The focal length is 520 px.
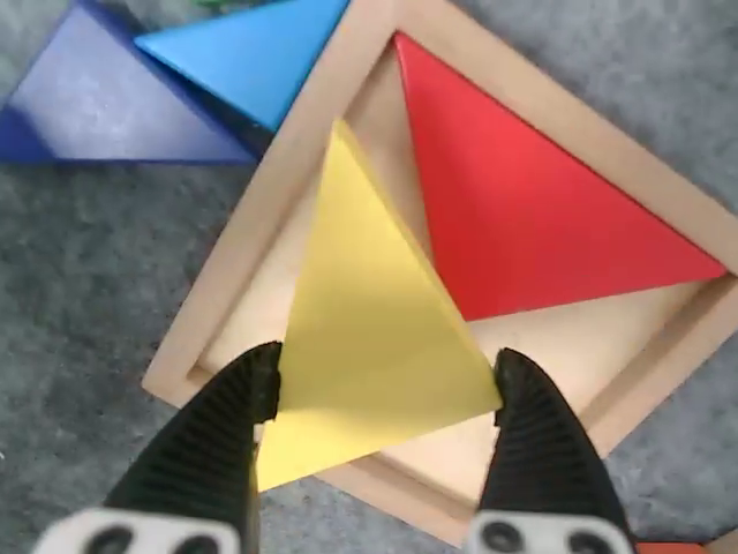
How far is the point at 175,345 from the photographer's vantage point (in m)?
0.138

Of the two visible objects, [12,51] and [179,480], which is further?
[12,51]

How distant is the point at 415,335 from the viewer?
0.335ft

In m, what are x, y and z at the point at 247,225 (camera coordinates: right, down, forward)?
(-0.032, -0.013, 0.126)

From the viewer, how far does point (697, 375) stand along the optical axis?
14.8 centimetres

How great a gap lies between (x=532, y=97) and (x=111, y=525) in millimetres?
110

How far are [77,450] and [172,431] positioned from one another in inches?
3.86

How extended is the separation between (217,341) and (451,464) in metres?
0.079

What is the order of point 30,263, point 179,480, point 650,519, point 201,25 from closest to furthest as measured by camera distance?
point 179,480
point 201,25
point 30,263
point 650,519

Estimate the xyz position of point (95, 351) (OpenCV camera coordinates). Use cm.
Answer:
(-8.2, 2.1, 15.0)

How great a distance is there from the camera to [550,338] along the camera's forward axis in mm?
142

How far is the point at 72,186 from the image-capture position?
131mm

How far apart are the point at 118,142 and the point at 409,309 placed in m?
0.077

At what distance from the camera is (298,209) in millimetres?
126

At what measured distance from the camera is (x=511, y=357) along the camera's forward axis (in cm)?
11.1

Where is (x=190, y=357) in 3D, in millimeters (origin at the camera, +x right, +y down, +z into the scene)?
(-51, 21, 140)

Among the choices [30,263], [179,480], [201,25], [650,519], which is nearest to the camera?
[179,480]

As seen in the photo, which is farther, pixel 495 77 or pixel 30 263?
pixel 30 263

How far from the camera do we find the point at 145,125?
0.382 ft

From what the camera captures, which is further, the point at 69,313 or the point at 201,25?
the point at 69,313

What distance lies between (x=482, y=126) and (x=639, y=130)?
4.0 cm

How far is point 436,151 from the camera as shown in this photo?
0.119 meters
